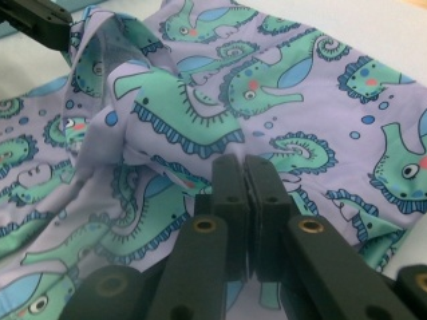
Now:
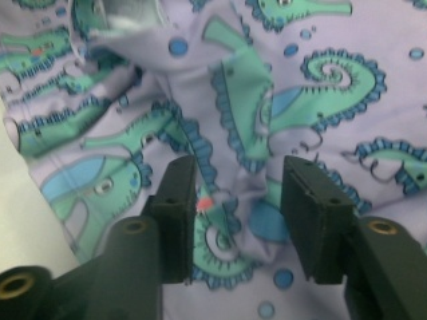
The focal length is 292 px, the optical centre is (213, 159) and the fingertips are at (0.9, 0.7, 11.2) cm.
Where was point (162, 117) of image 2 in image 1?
[99, 229]
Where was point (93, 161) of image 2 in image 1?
[29, 278]
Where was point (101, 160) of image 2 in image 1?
[37, 276]
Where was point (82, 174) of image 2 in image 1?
[17, 294]
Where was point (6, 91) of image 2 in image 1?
out of view
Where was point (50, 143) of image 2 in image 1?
out of view
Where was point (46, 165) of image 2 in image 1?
out of view
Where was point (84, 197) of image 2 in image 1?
[18, 318]
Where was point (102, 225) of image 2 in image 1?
out of view
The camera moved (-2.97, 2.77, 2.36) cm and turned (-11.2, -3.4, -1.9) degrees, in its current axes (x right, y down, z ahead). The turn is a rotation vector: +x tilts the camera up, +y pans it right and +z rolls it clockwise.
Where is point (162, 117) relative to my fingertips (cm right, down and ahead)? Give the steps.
Match in image 1: (99, 229)
Lens distortion: small
Corrected for the turn = (99, 229) rotated by (11.2, 3.4, 1.9) degrees = (120, 166)
Disparity in y = 166 - 117 = 49 px
Pixels from centre = 166 - 159 = 7 px
Depth = (focal length * move down - pixels from centre * move ahead) / disparity = (292 * 2.77 - 7 * 2.36) / 49 = (808.84 - 16.52) / 49 = 792.32 / 49 = 16.2 cm
Right of the camera = (x - centre x) * depth / focal length = (162 - 213) * 16.2 / 292 = -2.8 cm
Down from the camera = (y - centre y) * depth / focal length = (117 - 159) * 16.2 / 292 = -2.3 cm
Offset = (right, down, depth) - fingertips = (-2.8, -2.3, 16.2) - (0.9, 0.7, 11.2) = (-3.7, -3.0, 5.0) cm
Would closing now pinch that exact spot? no
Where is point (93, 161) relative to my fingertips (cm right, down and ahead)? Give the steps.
Match in image 1: (29, 278)
Lens distortion: small
Corrected for the turn = (29, 278) rotated by (11.2, 3.4, 1.9) degrees = (59, 208)
Disparity in y = 208 - 161 = 47 px
Pixels from centre = 208 - 159 = 49 px
Depth = (focal length * move down - pixels from centre * move ahead) / disparity = (292 * 2.77 - 49 * 2.36) / 47 = (808.84 - 115.64) / 47 = 693.2 / 47 = 14.7 cm
Right of the camera = (x - centre x) * depth / focal length = (93 - 213) * 14.7 / 292 = -6.0 cm
Down from the camera = (y - centre y) * depth / focal length = (161 - 159) * 14.7 / 292 = 0.1 cm
Offset = (right, down, depth) - fingertips = (-6.0, 0.1, 14.7) - (0.9, 0.7, 11.2) = (-6.9, -0.6, 3.5) cm
Would closing now pinch that exact spot? no
